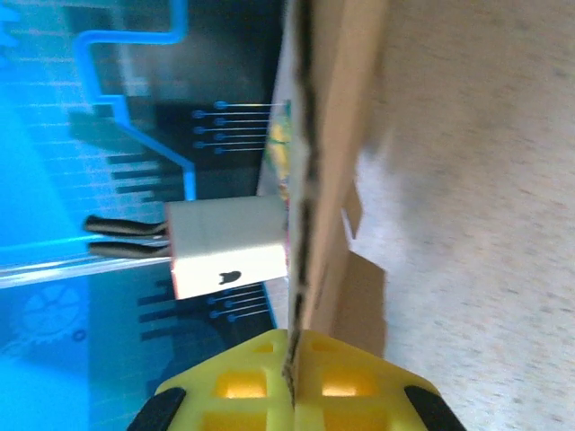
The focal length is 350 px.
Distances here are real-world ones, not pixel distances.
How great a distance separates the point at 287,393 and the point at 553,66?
0.211 meters

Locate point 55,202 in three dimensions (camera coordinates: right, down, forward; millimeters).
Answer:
(-470, -34, 701)

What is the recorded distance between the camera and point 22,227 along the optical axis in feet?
2.397

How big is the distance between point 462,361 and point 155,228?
46.3cm

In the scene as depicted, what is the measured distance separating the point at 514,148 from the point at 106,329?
33.42 inches

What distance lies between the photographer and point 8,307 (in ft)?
2.549

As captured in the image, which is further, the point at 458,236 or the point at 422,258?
the point at 422,258

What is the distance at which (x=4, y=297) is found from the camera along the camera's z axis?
0.787 meters

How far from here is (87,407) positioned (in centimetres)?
69.6

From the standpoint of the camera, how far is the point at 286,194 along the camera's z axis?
53.1 centimetres

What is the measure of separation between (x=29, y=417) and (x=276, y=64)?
2.643 ft

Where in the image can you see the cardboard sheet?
(337,135)

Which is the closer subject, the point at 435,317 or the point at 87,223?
the point at 435,317

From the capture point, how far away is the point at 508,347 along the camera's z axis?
0.228m

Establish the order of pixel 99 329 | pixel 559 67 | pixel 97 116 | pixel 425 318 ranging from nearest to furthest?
1. pixel 559 67
2. pixel 425 318
3. pixel 97 116
4. pixel 99 329

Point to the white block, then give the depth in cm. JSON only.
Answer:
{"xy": [224, 242], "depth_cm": 53.4}

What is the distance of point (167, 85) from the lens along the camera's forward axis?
0.572 metres

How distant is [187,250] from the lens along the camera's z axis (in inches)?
20.15

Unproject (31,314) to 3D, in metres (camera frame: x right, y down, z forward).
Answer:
(-0.574, 0.214, 0.777)
